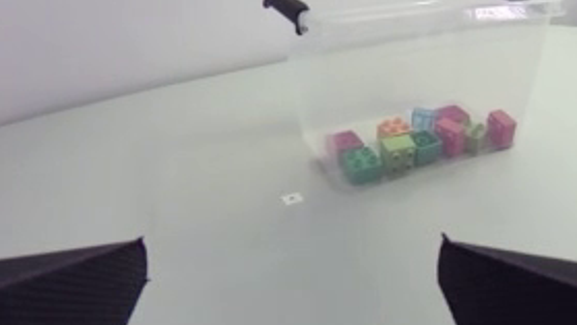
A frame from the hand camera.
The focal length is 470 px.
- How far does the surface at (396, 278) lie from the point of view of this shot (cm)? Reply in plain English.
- The depth of the surface at (396, 278) is 35.9 cm.
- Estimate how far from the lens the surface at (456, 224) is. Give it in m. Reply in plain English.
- Measured from the camera, the surface at (456, 224) is 0.406 m away.
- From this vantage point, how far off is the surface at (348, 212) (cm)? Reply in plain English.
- The depth of the surface at (348, 212) is 43.7 cm.
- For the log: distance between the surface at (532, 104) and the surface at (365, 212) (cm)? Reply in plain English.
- Going straight from the surface at (532, 104) to the surface at (365, 212) covers 33.4 cm.
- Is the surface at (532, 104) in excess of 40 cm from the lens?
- Yes
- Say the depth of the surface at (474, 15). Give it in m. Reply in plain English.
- The distance between the lens and the surface at (474, 15) is 0.351 m.
